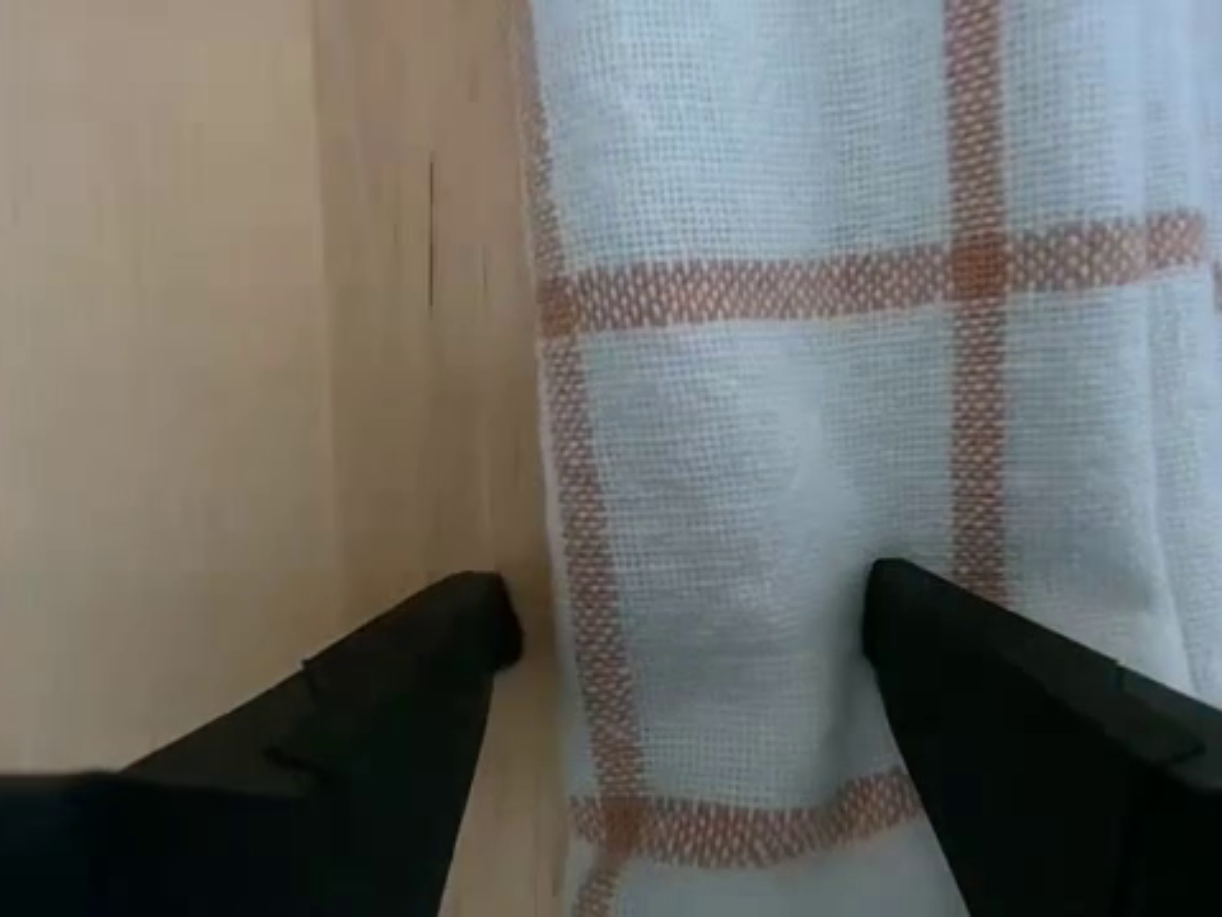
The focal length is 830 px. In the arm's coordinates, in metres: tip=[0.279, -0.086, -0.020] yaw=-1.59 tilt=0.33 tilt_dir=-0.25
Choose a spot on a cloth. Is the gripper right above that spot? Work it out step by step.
Cloth: pixel (986, 250)
Spot straight below the gripper: (692, 602)
Offset right in the picture ≈ 0.034 m
Offset up in the picture ≈ 0.045 m
Picture right, in the arm's axes = (cos(yaw), sin(yaw)) = (cos(-1.59), sin(-1.59)) = (-0.019, -1.000)
Picture up, in the arm's axes = (-sin(yaw), cos(yaw)) = (1.000, -0.019)
Move = offset right · picture right + offset up · picture up = 0.034 · (-0.019, -1.000) + 0.045 · (1.000, -0.019) = (0.044, -0.035) m
New position = tip + move = (0.279, -0.086) + (0.044, -0.035) = (0.323, -0.121) m
Distance to move = √(0.044² + (-0.035)²) = 0.056 m
Lined up (within 0.02 m)? 0.056 ≥ 0.02, so no
